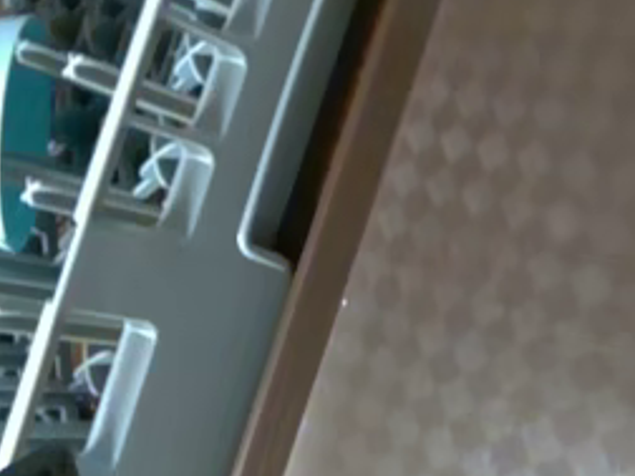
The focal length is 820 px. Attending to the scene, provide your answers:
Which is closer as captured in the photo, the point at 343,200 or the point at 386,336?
the point at 386,336

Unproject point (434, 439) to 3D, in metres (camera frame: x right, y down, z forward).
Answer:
(0.042, 0.071, 0.289)

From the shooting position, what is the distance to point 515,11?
0.298 m

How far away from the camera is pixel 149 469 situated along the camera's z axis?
1.096 feet

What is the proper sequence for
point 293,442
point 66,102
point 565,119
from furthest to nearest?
1. point 66,102
2. point 293,442
3. point 565,119

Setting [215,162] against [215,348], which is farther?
[215,348]

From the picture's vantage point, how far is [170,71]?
30.9 cm

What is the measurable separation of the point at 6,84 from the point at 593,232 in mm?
256

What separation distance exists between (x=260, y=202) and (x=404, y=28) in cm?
9.2

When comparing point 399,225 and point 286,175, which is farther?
point 286,175

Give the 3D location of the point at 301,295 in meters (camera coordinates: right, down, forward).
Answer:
(-0.006, 0.024, 0.338)

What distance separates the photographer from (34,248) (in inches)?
18.62

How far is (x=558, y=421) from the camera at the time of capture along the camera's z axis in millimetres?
257

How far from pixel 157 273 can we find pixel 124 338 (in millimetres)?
29

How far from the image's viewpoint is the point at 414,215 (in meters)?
0.313

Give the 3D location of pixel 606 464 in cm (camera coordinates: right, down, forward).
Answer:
(8.8, 6.9, 24.5)

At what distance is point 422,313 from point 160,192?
0.108 metres

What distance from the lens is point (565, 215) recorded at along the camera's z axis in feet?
0.882

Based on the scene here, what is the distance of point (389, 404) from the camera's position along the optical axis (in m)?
0.305

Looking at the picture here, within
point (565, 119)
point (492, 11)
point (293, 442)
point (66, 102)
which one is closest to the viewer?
point (565, 119)

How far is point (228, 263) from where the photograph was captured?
330 millimetres

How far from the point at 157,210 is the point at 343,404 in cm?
10.3

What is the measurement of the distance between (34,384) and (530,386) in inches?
6.76
